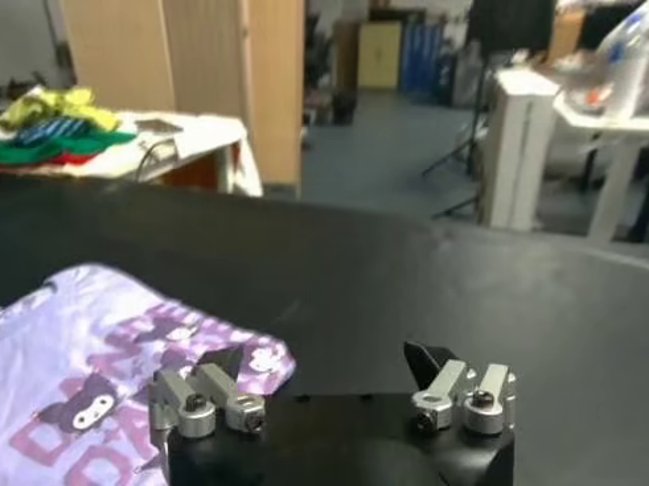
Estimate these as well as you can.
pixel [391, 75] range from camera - 720.8 centimetres
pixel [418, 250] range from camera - 54.3 centimetres
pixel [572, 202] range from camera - 289.2 centimetres
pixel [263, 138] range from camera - 257.6 centimetres
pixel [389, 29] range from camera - 694.2 centimetres
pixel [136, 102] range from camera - 235.6 centimetres
